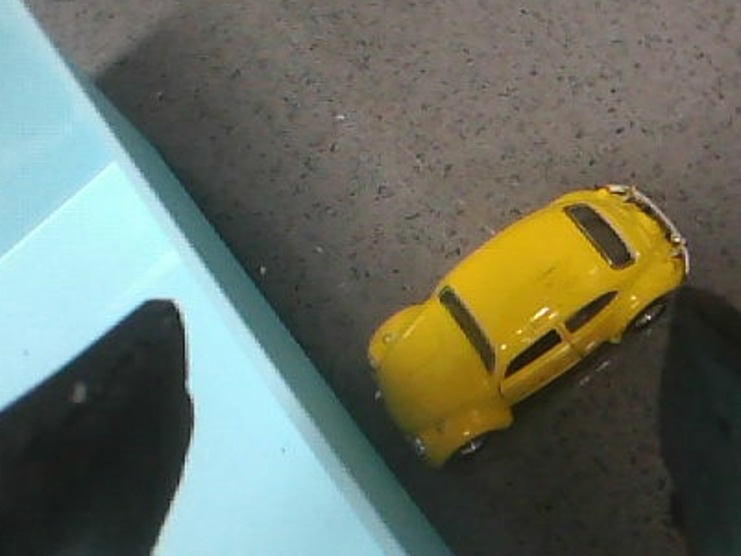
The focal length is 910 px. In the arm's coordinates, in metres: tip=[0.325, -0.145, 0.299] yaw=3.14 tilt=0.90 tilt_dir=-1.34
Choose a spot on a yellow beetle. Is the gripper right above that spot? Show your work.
Yellow beetle: at (583, 272)
Going straight down, the gripper lands at: (560, 553)
Gap right in the picture ≈ 0.015 m
Gap up in the picture ≈ 0.072 m
Picture right, in the arm's axes = (cos(yaw), sin(yaw)) = (cos(3.14), sin(3.14)) = (-1.000, 0.002)
Picture up, in the arm's axes = (-sin(yaw), cos(yaw)) = (-0.002, -1.000)
Move = gap right × picture right + gap up × picture up = 0.015 × (-1.000, 0.002) + 0.072 × (-0.002, -1.000) = (-0.015, -0.072) m
Target = tip + move = (0.325, -0.145) + (-0.015, -0.072) = (0.310, -0.217) m
Length of the move = √((-0.015)² + (-0.072)²) = 0.074 m
Lined up (within 0.02 m)? 0.074 ≥ 0.02, so no
